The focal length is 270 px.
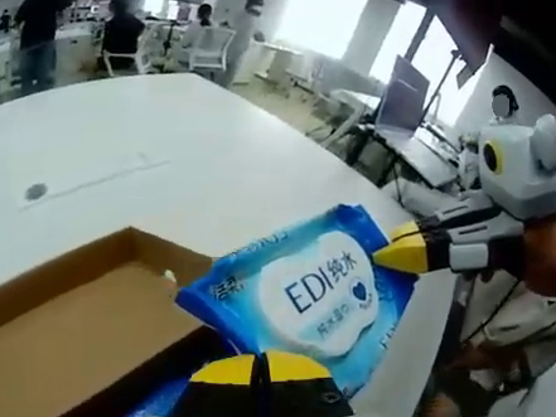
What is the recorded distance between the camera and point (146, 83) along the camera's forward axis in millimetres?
765

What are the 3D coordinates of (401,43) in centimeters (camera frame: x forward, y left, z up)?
(353.8, -211.6, 284.8)

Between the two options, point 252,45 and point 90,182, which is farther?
point 252,45

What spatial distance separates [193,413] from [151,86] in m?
0.938

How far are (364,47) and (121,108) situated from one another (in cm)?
468.0

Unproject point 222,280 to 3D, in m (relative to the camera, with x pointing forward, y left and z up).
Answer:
(0.127, 0.027, -0.035)

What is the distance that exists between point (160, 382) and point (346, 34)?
5200 millimetres

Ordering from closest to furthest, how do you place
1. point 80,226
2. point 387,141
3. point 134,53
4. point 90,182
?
1. point 80,226
2. point 90,182
3. point 387,141
4. point 134,53

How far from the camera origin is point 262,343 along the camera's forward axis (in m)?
0.116

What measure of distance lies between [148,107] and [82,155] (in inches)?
11.21

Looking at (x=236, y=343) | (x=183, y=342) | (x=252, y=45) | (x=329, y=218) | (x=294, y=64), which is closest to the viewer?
(x=236, y=343)

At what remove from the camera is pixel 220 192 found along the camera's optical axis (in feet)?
1.450

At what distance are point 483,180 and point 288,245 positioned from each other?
18.8 cm

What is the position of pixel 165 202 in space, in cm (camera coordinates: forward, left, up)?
(38.0, 17.0, 1.2)

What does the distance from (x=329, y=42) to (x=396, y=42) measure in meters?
1.211

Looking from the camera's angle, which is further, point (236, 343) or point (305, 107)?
point (305, 107)

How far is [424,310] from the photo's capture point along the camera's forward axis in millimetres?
390

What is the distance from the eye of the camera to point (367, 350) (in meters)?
0.151

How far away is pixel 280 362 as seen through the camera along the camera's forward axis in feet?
0.308

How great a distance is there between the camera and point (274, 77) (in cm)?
436.1

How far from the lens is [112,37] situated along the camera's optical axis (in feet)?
5.578

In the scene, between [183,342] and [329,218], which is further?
[329,218]

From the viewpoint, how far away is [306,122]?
11.014 feet
